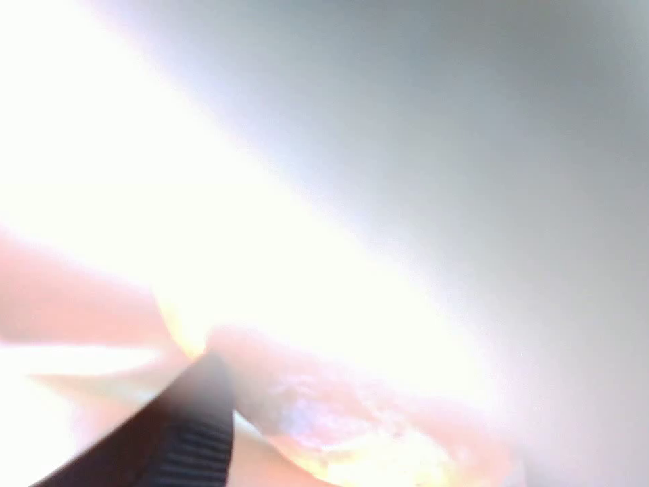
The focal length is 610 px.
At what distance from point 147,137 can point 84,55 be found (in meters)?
0.019

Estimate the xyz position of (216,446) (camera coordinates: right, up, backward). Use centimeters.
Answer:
(-1.8, -3.5, -10.6)

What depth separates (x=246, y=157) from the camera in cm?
12.6

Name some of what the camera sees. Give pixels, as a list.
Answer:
- vegetable [352, 426]

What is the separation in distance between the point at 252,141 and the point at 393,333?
0.168 ft

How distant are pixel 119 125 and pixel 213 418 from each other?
62 mm

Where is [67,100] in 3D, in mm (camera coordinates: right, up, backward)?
(-51, 28, -127)

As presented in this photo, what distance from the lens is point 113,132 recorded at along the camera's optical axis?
4.99 inches

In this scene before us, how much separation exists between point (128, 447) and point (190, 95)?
70mm

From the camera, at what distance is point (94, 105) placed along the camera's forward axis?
126 millimetres

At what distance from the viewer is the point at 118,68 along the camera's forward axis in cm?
12.4

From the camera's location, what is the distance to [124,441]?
0.086m

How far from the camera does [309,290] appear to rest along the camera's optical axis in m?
0.133

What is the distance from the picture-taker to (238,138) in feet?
0.413

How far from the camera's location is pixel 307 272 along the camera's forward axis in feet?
0.431
